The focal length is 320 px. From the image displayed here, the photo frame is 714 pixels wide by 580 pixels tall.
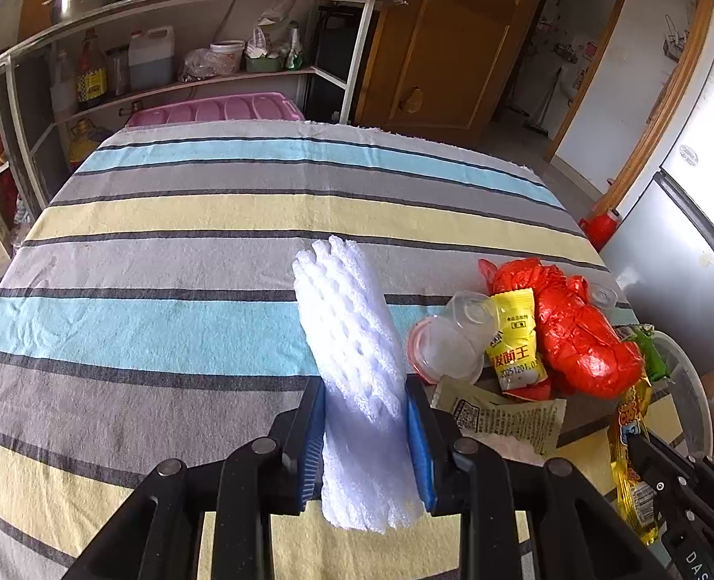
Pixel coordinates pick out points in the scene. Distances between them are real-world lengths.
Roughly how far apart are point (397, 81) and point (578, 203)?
1.567 m

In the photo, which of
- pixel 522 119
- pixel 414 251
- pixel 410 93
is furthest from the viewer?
pixel 522 119

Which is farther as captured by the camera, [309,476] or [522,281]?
[522,281]

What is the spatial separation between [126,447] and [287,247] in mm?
151

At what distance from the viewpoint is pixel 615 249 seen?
633 millimetres

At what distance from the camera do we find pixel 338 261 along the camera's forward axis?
0.128 metres

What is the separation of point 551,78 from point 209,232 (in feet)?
13.024

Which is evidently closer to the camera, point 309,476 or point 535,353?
point 309,476

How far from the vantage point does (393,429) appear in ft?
0.339

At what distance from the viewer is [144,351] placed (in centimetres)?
13.6

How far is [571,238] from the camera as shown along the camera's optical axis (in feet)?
0.974

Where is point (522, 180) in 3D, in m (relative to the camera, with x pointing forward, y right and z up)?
(0.361, 0.216, 0.147)

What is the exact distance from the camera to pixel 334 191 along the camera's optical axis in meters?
0.251

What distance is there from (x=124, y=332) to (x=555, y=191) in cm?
226.0

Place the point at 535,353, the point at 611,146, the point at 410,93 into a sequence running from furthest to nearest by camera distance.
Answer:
the point at 611,146 → the point at 410,93 → the point at 535,353

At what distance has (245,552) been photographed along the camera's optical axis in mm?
41

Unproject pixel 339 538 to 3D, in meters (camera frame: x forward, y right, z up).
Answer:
(0.101, -0.008, -0.102)

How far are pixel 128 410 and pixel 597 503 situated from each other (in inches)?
7.09

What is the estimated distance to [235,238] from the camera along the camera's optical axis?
0.646 feet

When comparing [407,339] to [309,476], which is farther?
[407,339]

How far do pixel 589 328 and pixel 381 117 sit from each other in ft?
4.015

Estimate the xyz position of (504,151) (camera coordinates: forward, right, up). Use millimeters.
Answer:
(1951, 1044, 1007)

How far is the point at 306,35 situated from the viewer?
947 mm
